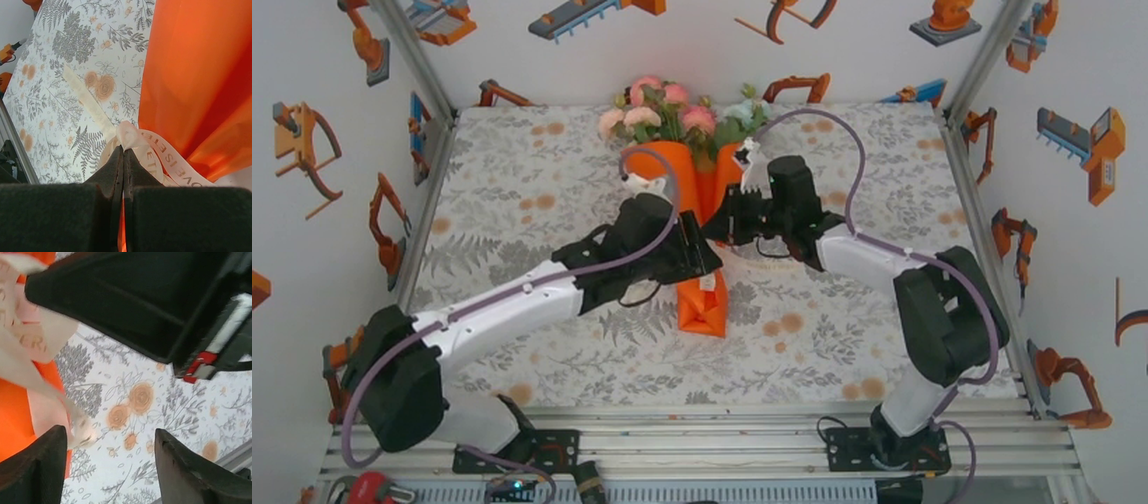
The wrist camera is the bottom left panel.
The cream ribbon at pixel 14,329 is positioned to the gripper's left.
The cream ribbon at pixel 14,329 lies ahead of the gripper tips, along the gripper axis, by 5.2 centimeters.
